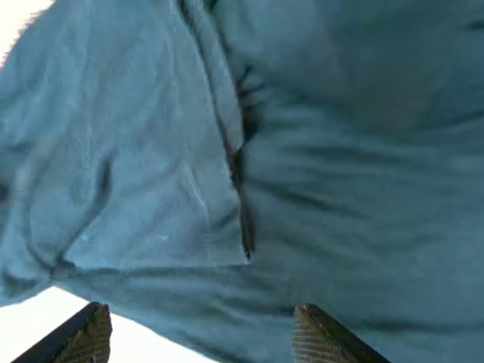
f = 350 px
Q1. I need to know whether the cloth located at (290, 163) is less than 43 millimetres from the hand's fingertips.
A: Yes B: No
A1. B: No

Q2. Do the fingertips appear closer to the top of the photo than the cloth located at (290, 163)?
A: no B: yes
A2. A: no

